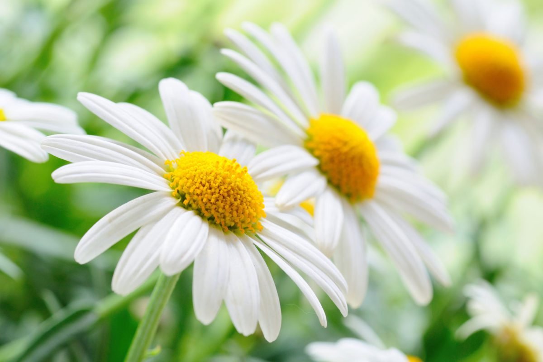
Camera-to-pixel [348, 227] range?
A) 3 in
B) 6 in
B
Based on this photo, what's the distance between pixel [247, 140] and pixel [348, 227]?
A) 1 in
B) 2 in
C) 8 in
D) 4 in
A
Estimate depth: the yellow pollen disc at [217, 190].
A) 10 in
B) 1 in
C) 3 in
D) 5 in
D
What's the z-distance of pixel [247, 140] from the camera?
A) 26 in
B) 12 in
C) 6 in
C
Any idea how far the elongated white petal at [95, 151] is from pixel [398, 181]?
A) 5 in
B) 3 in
B
